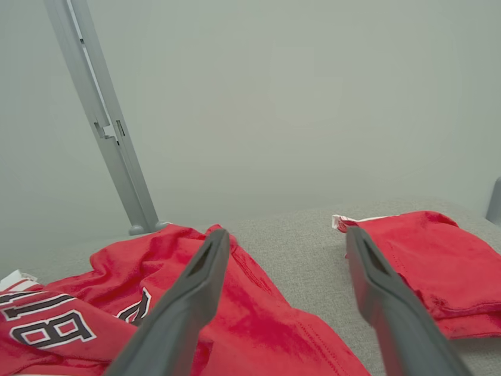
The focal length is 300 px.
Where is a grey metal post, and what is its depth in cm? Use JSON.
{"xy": [126, 165], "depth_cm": 70.3}
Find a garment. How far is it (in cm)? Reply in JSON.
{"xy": [278, 375], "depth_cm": 20.0}
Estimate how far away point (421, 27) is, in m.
0.621
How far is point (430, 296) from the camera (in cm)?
21.7
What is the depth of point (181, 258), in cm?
34.8
